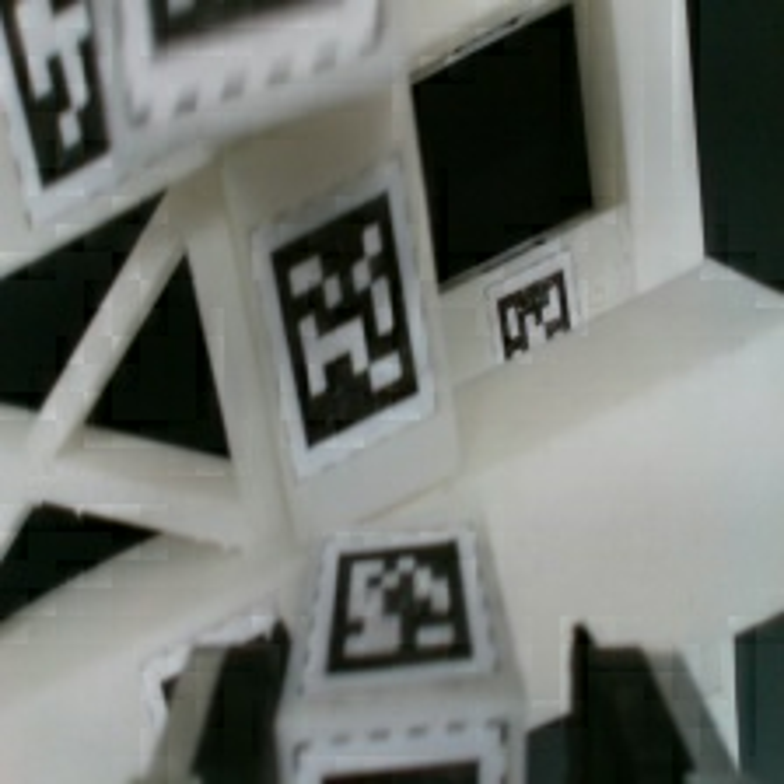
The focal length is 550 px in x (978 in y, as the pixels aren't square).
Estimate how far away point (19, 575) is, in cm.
20.0
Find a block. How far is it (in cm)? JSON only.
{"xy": [404, 666], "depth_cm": 6.4}
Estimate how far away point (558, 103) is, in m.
0.185
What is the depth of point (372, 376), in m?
0.094
